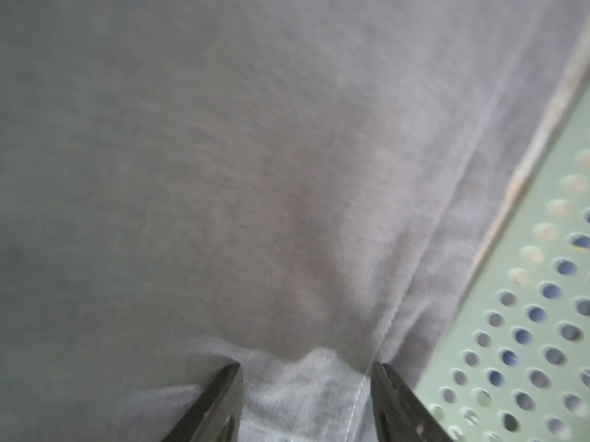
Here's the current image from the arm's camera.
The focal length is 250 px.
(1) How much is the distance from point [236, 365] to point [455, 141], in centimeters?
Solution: About 10.6 cm.
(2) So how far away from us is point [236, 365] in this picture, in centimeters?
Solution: I'd say 8.7 cm.
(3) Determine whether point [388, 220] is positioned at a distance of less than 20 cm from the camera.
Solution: yes
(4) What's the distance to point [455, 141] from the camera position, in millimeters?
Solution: Depth: 84 mm.
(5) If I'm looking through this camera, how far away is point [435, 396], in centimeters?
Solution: Maybe 13.5 cm.
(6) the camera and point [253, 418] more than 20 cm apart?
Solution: no
